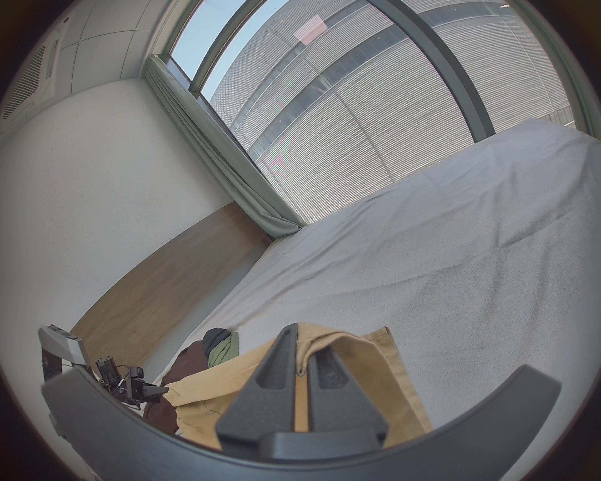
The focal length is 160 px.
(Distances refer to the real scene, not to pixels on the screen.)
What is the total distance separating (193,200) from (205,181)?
210mm

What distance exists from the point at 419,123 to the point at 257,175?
1.033 metres

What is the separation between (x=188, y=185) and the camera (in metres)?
1.033

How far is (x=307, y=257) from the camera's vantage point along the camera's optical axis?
0.670 meters

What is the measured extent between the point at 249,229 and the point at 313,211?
1.696 feet

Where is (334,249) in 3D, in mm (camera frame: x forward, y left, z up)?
(579, -124, -30)

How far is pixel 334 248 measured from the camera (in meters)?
0.596

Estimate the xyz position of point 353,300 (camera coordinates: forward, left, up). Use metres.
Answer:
(0.324, -0.114, -0.125)

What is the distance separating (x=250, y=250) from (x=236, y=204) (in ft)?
1.269

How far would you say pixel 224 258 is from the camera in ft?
3.429

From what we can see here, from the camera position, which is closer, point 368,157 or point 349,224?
point 349,224

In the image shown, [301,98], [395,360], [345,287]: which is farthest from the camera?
[301,98]

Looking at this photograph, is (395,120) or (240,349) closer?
(240,349)

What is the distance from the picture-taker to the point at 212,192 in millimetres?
1159

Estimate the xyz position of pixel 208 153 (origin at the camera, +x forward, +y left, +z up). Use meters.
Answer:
(1.030, 0.692, 0.659)

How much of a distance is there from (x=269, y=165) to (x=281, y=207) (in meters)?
0.330

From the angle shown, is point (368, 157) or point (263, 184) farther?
point (263, 184)

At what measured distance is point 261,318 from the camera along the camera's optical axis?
0.484 metres

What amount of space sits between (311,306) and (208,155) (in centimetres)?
128.4

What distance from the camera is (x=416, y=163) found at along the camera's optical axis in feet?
2.354

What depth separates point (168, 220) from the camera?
0.879 meters

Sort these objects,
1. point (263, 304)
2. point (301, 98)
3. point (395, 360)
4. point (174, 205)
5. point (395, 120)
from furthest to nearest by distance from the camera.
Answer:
1. point (174, 205)
2. point (301, 98)
3. point (395, 120)
4. point (263, 304)
5. point (395, 360)

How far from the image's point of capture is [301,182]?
3.608 feet
